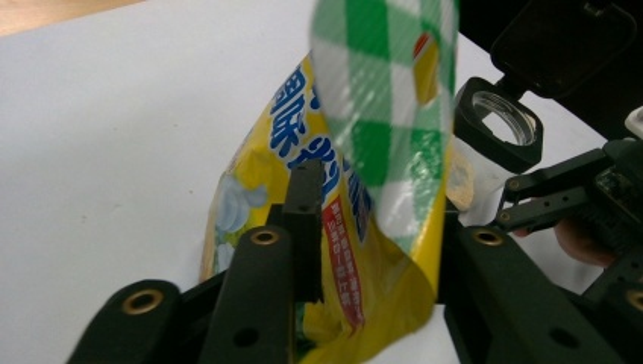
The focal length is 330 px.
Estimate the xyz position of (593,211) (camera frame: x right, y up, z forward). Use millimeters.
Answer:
(156, -17, 185)

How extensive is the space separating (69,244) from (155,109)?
0.114 meters

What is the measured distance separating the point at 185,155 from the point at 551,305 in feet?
0.767

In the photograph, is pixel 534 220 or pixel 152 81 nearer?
pixel 534 220

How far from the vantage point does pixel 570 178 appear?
190mm

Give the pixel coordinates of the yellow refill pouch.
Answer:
[334, 251]

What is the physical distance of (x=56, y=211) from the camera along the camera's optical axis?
191 mm

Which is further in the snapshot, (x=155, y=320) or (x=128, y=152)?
(x=128, y=152)

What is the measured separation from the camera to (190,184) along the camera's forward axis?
0.228m

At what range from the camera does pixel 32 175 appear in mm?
198

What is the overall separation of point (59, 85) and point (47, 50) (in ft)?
0.124

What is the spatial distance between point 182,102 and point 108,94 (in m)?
0.052

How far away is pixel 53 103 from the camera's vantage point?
0.744ft

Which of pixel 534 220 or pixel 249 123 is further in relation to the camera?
pixel 249 123

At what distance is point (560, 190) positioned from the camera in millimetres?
195

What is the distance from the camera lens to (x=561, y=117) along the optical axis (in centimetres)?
46.4

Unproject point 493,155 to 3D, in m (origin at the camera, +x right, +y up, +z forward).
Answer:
(0.128, 0.019, 0.240)

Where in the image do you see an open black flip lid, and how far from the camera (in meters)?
(569, 38), 0.242 meters

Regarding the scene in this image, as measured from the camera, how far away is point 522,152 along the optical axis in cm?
23.8
